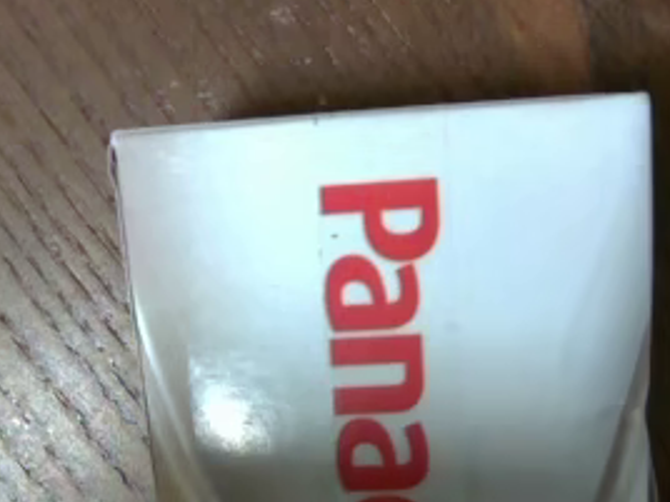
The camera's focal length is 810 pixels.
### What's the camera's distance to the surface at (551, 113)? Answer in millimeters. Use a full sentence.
From the viewpoint of this photo, the surface at (551, 113) is 74 millimeters away.

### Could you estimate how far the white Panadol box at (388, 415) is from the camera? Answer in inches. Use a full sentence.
The white Panadol box at (388, 415) has a depth from the camera of 2.9 inches.

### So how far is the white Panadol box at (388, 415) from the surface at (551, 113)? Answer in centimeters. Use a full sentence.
A straight line from the white Panadol box at (388, 415) to the surface at (551, 113) would be 3.1 centimeters long.

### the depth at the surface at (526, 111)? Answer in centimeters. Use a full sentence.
From the lens, the surface at (526, 111) is about 7.4 centimeters away.

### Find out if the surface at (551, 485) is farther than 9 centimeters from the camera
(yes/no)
no

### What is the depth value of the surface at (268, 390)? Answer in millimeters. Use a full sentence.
Measured from the camera, the surface at (268, 390) is 76 millimeters away.

